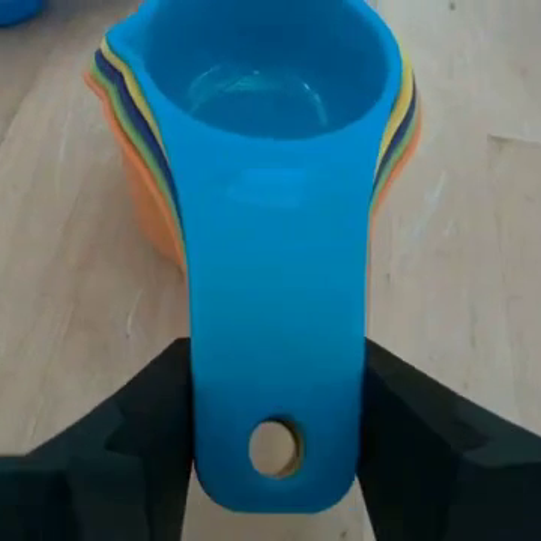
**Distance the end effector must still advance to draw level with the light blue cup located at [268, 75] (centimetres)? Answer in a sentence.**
Ignoring sideways offset, the light blue cup located at [268, 75] is ahead of the fingertips along the approach axis by 3.9 cm.

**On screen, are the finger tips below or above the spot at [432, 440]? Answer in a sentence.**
In the frame, the finger tips are above the spot at [432, 440].

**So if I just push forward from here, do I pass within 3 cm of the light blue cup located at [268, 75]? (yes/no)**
No.

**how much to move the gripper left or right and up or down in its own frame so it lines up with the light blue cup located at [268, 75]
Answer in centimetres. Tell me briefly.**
Shift 0.4 cm right and 6.0 cm up.

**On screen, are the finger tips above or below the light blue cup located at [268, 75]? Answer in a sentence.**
The finger tips appear below the light blue cup located at [268, 75] in the photo.

